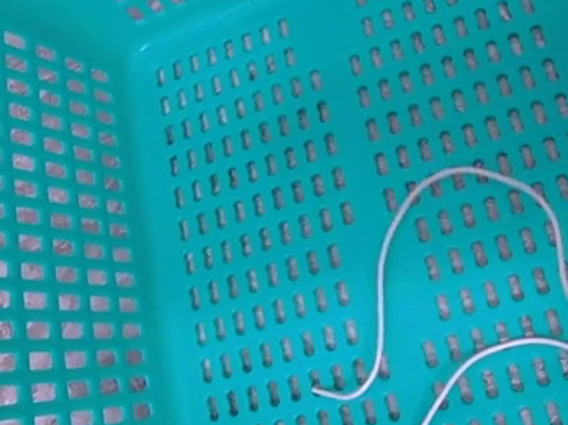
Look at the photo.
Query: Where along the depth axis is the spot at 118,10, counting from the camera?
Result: Roughly 293 mm.
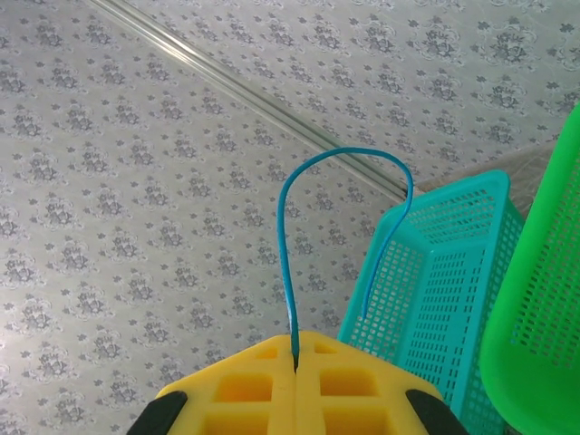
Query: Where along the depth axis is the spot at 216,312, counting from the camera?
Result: Roughly 714 mm.
